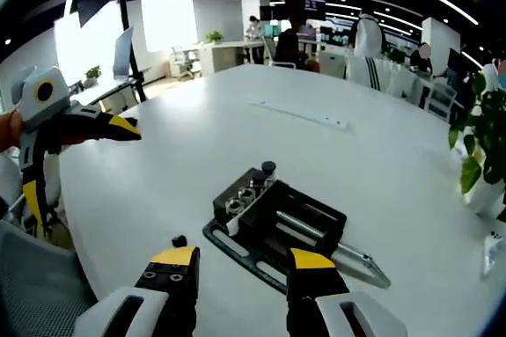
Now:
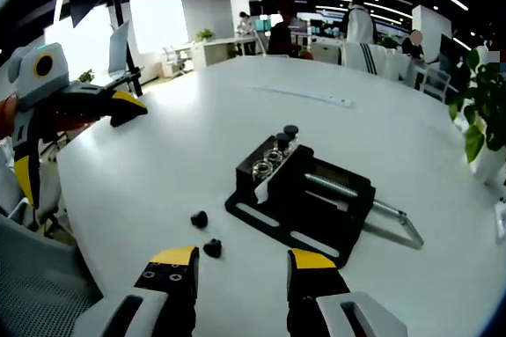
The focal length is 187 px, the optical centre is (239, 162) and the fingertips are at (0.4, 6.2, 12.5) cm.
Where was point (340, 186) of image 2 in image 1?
[307, 226]
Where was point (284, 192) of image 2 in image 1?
[256, 225]
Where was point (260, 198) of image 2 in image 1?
[231, 231]
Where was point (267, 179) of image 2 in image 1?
[238, 216]
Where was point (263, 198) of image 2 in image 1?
[234, 232]
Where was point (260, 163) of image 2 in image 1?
[233, 199]
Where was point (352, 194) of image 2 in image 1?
[318, 234]
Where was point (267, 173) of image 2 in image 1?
[239, 210]
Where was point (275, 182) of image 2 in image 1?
[245, 218]
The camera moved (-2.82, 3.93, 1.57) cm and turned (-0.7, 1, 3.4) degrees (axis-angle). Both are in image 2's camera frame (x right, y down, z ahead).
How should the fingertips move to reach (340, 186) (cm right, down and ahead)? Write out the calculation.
In image 1: (307, 226)
Lens distortion: too large to triangulate
Depth: about 17.3 cm
Right of the camera: about 10.5 cm
Down from the camera: about 2.4 cm
Offset = (right, down, depth) - fingertips = (10.5, 2.4, 17.3) - (0.4, 6.2, 12.5) = (10.1, -3.8, 4.8) cm
Between the fingers? no
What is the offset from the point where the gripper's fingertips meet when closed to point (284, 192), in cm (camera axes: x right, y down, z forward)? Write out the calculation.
In image 1: (256, 225)
Lens distortion: too large to triangulate
Depth: about 18.1 cm
Right of the camera: about 4.5 cm
Down from the camera: about 3.0 cm
Offset = (right, down, depth) - fingertips = (4.5, 3.0, 18.1) - (0.4, 6.2, 12.5) = (4.1, -3.2, 5.6) cm
Between the fingers? no
